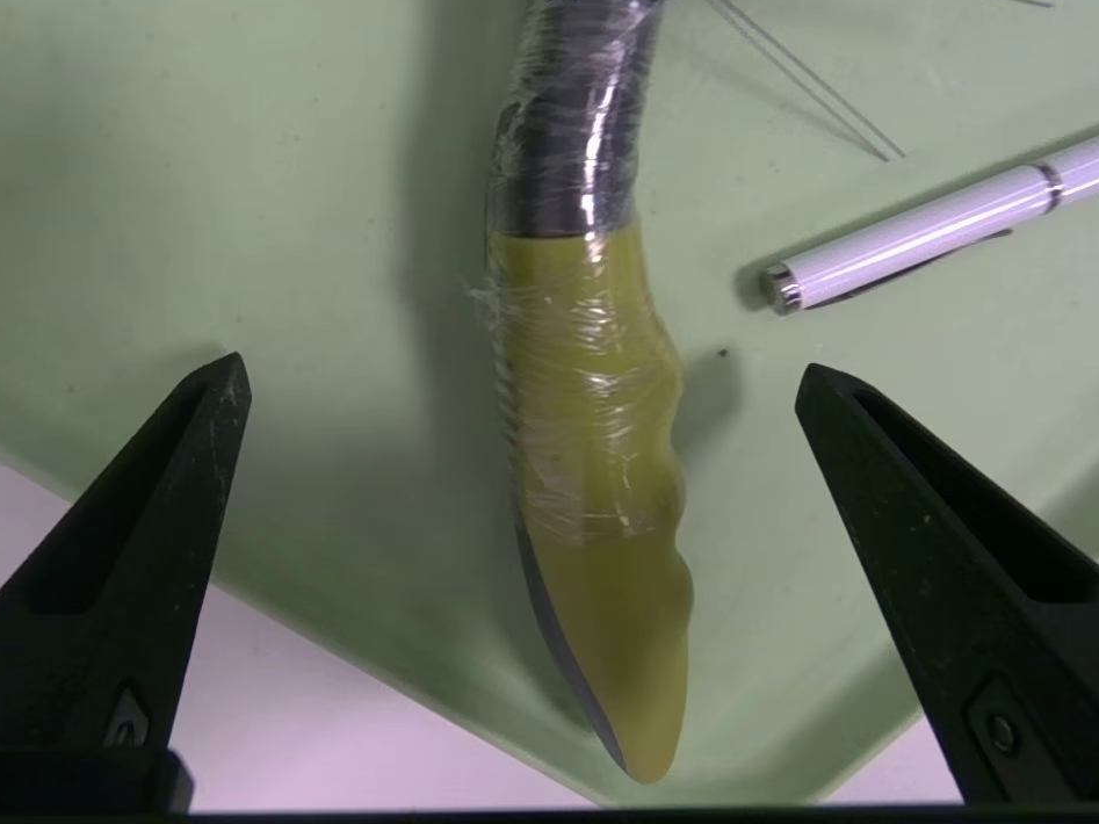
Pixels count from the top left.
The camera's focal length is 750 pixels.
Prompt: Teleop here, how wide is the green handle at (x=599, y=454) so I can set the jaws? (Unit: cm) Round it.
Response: 3cm

